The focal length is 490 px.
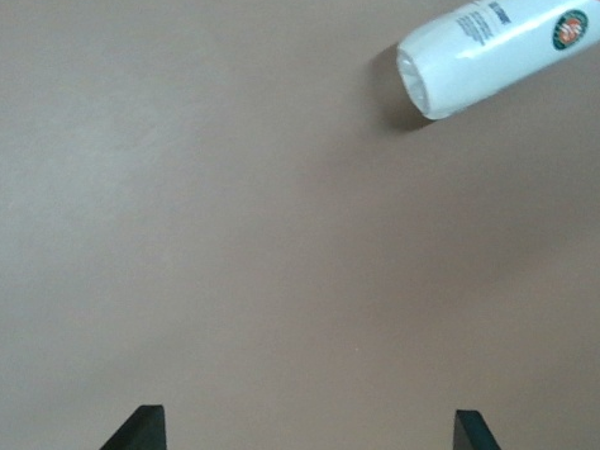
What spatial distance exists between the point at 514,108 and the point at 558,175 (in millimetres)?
84

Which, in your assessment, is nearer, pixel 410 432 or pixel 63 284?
pixel 63 284

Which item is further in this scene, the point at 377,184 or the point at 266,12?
the point at 377,184

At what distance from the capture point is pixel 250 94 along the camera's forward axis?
1.433ft

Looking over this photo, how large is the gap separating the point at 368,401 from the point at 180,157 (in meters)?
0.320

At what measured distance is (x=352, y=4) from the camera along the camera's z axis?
1.383 feet

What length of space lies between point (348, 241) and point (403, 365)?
155 millimetres

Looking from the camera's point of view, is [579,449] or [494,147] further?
[579,449]

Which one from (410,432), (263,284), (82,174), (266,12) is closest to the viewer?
(266,12)

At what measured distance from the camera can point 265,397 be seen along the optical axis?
0.517 metres

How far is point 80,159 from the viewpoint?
1.456ft

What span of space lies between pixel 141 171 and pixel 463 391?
1.337 feet

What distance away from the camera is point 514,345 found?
1.699 feet

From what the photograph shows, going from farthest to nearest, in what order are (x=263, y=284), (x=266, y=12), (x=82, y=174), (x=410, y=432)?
(x=410, y=432) > (x=263, y=284) > (x=82, y=174) > (x=266, y=12)

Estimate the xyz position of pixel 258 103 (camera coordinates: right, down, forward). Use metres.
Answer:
(-0.035, -0.106, 0.439)

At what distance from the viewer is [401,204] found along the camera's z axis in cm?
46.9

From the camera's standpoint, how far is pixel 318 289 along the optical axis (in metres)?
0.488

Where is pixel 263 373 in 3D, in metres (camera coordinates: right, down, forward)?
(-0.037, 0.155, 0.509)

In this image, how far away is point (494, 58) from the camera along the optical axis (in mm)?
369

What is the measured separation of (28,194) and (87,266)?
8.0 centimetres

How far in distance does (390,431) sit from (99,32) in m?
0.486

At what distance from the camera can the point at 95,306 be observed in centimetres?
48.0

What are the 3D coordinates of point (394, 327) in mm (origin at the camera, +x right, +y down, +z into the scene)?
(99, 107, 504)
